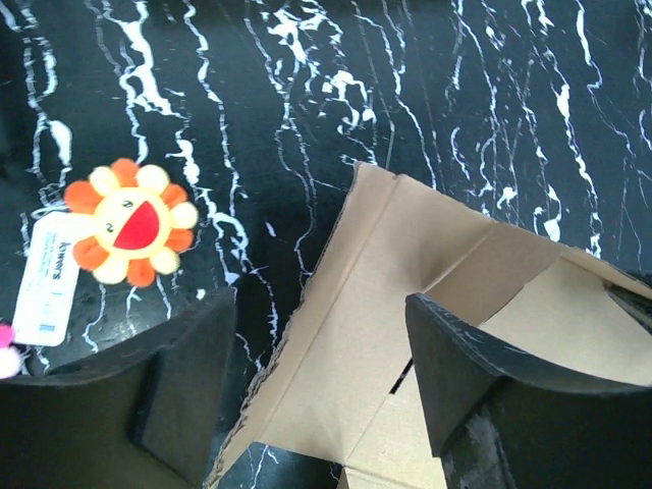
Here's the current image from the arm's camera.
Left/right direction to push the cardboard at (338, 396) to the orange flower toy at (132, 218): left.
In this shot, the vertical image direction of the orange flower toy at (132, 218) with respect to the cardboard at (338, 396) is up.
